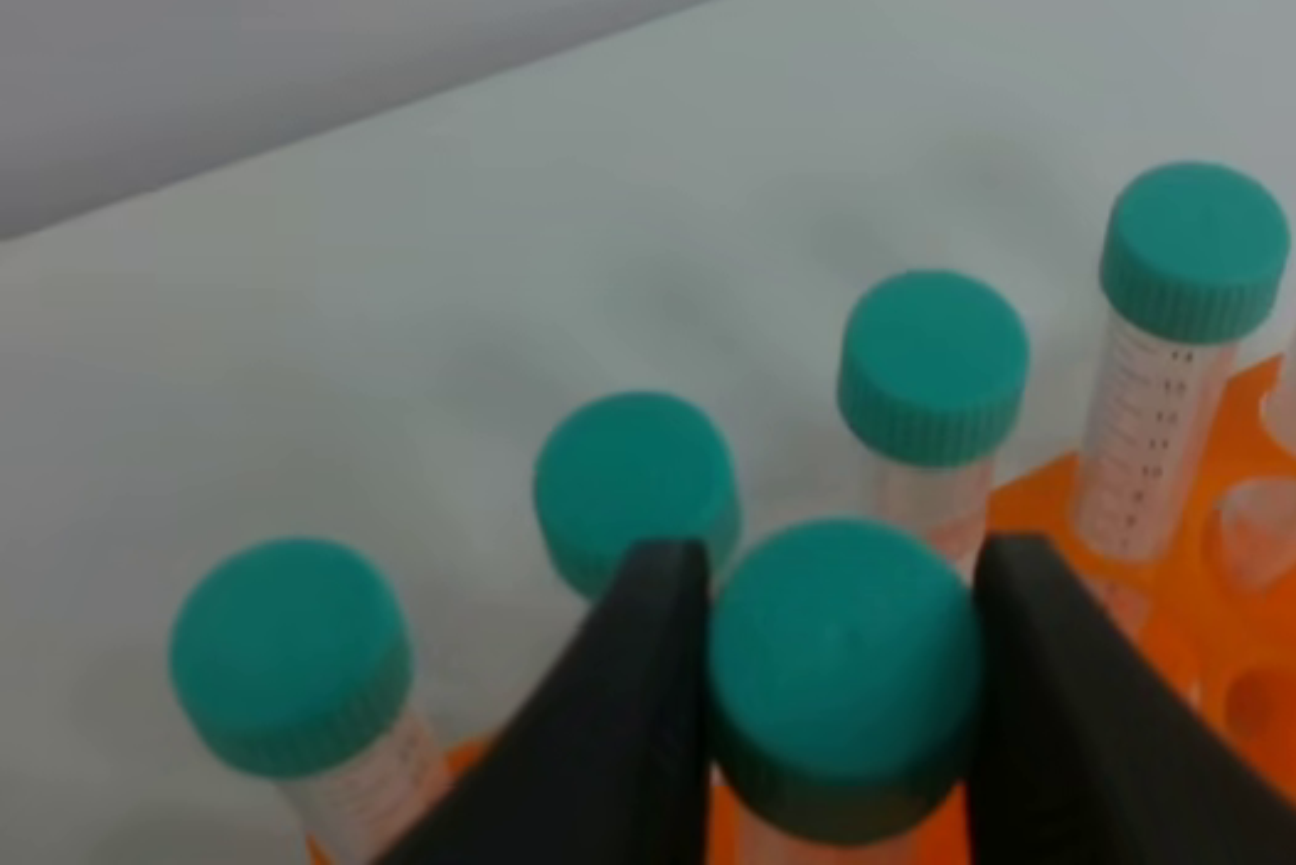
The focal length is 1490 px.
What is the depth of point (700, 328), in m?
0.364
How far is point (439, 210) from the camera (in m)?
0.394
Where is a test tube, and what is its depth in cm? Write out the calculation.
Pixel: (843, 681)
Edges: (713, 692), (979, 692)
Span in the image = 979 - 713 = 266 px
Actual span ≈ 1.8 cm
Distance from the camera = focal length * actual span / span in the image = 1490 * 1.8 / 266 = 10.1 cm
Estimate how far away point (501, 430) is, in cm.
34.7
